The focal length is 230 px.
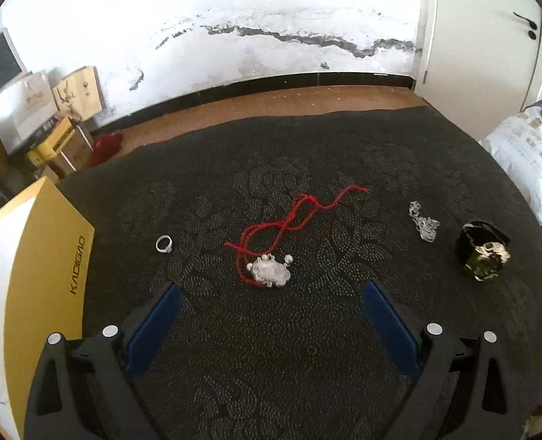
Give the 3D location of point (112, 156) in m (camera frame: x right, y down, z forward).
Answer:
(-0.988, -0.397, 1.134)

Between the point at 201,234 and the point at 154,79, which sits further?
the point at 154,79

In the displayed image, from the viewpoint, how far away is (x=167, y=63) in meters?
1.038

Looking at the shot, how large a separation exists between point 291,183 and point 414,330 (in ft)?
0.687

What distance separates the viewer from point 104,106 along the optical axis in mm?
1114

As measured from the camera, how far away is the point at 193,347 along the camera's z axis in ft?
0.534

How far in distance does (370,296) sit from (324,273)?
9.4 cm

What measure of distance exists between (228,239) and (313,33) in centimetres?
145.2

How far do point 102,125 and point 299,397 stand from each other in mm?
1838

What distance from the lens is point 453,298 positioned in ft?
0.524

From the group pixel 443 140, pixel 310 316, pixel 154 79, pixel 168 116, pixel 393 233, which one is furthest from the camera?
pixel 168 116

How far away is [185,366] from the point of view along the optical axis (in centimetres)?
15.3

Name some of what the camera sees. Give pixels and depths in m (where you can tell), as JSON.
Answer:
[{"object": "small ring", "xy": [164, 244]}, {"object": "yellow box", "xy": [46, 275]}, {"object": "dark patterned cloth", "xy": [306, 368], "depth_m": 0.148}, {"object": "silver pendant", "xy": [269, 273], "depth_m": 0.186}]

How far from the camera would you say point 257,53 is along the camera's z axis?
111.3 centimetres

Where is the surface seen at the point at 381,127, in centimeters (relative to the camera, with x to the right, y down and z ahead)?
(17.6, -14.7, 31.2)

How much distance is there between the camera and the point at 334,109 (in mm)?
1153

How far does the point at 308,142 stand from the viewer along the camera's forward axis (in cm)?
29.6

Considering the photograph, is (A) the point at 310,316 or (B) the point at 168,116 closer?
(A) the point at 310,316
